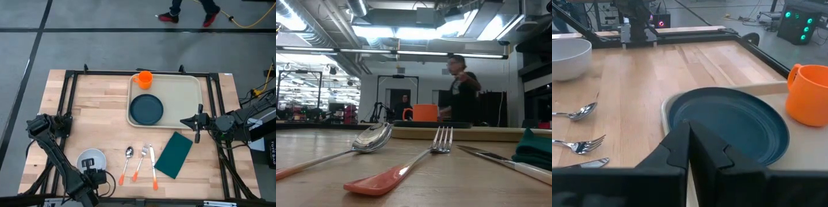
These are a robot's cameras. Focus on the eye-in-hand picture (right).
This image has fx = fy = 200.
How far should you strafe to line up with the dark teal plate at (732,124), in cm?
For the dark teal plate at (732,124): 10.6 centimeters right.
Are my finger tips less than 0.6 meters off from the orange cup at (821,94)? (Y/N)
Y.
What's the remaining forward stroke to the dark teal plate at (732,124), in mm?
About 219 millimeters along the axis.
